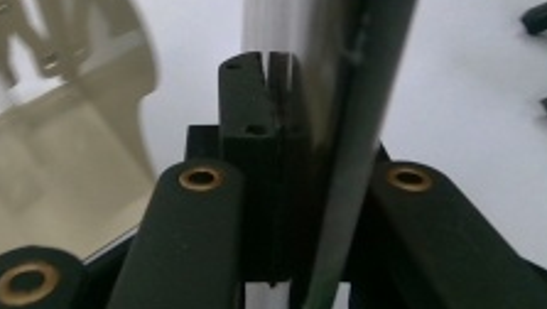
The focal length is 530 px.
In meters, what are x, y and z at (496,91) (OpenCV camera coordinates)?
(0.180, -0.052, 0.440)

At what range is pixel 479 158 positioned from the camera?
1.318ft

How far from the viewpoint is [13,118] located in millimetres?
382

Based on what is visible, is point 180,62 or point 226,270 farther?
point 180,62

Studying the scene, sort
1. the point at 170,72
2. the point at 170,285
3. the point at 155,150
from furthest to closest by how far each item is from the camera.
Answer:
the point at 170,72 → the point at 155,150 → the point at 170,285

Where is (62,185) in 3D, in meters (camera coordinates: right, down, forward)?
(-0.144, 0.021, 0.358)

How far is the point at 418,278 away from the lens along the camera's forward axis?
0.207 feet

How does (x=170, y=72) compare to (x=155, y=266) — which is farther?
(x=170, y=72)

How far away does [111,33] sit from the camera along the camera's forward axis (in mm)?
272

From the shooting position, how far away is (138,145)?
351mm

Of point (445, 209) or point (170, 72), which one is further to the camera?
point (170, 72)

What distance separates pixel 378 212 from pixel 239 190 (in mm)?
20

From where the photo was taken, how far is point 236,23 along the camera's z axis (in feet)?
1.508

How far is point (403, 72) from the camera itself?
443 millimetres

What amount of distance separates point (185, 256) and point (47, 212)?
1.038 feet

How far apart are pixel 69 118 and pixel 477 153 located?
303mm

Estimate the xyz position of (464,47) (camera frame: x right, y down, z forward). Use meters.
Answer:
(0.165, -0.093, 0.466)

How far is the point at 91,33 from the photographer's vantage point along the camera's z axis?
0.298 m

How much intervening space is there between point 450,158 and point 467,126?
37 millimetres

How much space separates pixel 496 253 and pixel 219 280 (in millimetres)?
33

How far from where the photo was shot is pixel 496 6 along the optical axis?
1.637 feet

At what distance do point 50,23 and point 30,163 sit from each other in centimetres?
9.9

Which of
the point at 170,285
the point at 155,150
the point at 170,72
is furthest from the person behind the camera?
the point at 170,72
